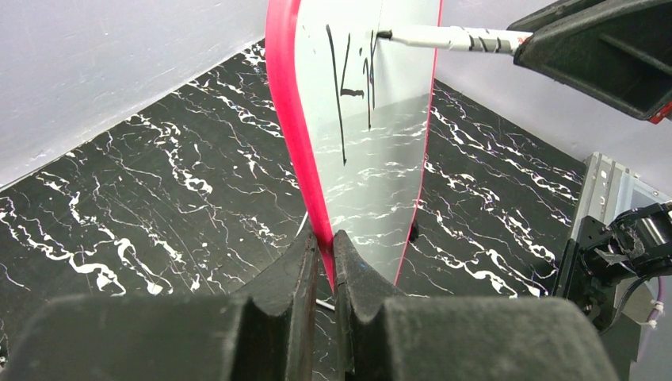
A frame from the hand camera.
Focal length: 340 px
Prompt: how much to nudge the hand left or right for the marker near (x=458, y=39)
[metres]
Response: Close to 0.059 m to the right.

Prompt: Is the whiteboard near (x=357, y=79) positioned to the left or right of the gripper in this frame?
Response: Right!

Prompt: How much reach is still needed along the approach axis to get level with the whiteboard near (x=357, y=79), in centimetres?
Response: 3.8 cm more.

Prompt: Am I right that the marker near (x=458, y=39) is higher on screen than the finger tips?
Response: Yes.

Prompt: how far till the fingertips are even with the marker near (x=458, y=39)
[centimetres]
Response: Something like 6.6 cm.

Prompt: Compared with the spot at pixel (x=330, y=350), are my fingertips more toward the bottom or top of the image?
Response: The fingertips are closer to the top edge than the spot at pixel (x=330, y=350).

